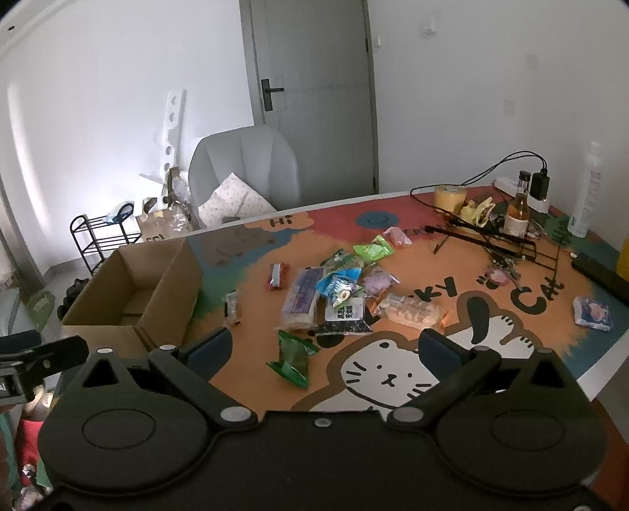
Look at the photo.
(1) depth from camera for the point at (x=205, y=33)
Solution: 142.9 centimeters.
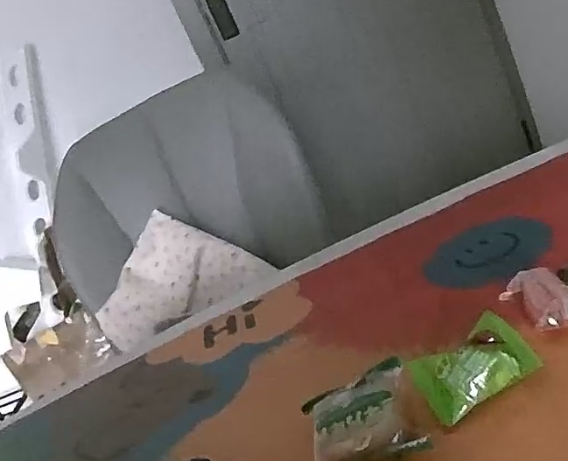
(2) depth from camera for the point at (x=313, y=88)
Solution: 193.8 centimeters.
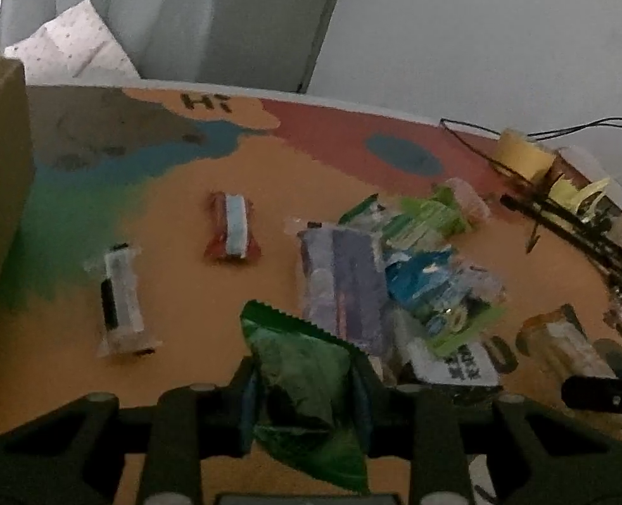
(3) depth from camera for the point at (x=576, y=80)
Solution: 86.9 centimeters.
